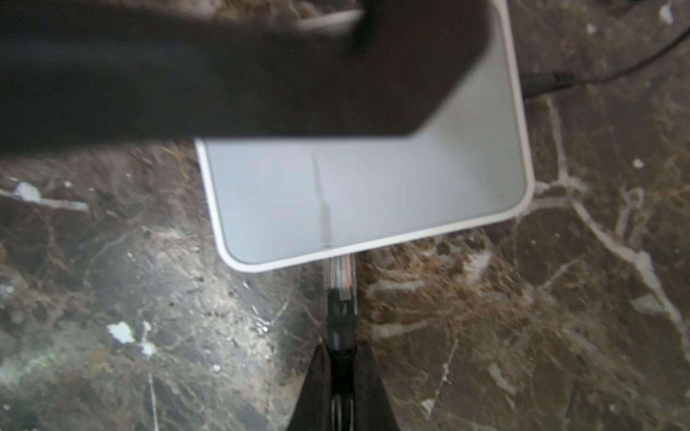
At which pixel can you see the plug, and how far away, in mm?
(340,273), 89 mm

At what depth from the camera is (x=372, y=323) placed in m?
0.103

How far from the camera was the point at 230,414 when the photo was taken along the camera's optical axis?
104 millimetres

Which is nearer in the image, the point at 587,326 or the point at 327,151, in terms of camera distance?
the point at 327,151

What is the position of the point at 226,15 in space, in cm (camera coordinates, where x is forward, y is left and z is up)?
(9.7, 4.7, 7.4)

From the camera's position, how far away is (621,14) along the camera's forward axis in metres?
0.101

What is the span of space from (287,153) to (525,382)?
130mm

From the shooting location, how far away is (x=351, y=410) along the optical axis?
3.13 inches

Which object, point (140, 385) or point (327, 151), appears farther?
point (140, 385)

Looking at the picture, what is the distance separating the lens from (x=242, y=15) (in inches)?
3.84

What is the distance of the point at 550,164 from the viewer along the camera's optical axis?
0.103m

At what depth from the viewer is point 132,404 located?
0.103 metres

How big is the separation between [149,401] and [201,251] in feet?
0.207

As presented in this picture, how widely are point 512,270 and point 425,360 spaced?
0.164 feet

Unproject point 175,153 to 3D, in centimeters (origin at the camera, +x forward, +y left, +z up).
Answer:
(9.9, 6.7, 2.3)

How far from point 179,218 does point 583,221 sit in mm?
165

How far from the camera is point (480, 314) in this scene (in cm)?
10.4
